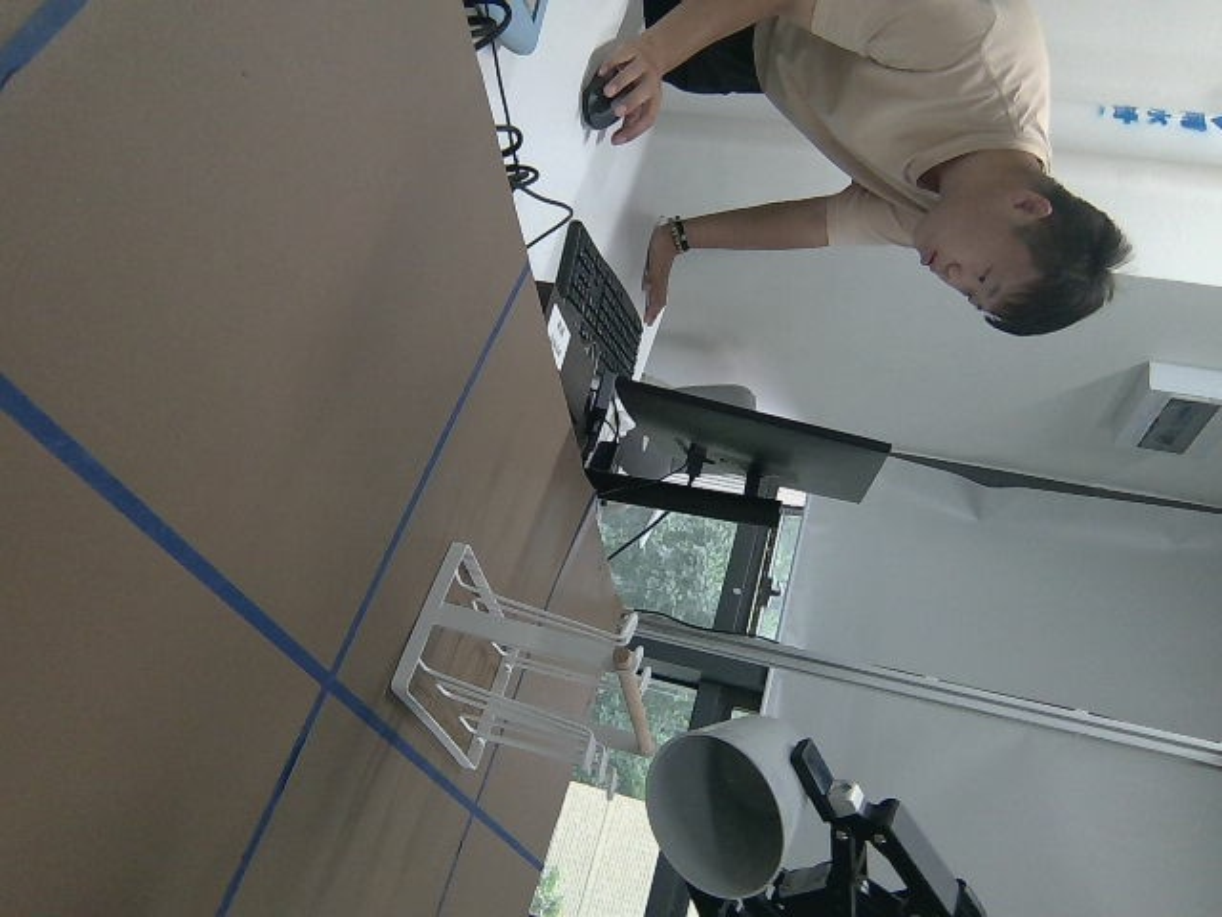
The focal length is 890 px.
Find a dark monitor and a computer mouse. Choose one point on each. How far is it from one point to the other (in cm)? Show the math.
Dark monitor: pixel (816, 459), depth ≈ 108.3 cm
Computer mouse: pixel (596, 106), depth ≈ 113.3 cm
Offset in the image plane ≈ 52.5 cm
Depth offset = 113.3 - 108.3 = 5.0 cm
Straight-line distance = √(offset in the image plane² + depth offset²) = √(52.5² + 5.0²) = 52.7 cm
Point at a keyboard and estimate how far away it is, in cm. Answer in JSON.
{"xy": [587, 285], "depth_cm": 123.4}
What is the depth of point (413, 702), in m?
0.701
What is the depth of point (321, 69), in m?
0.465
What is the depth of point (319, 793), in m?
0.604
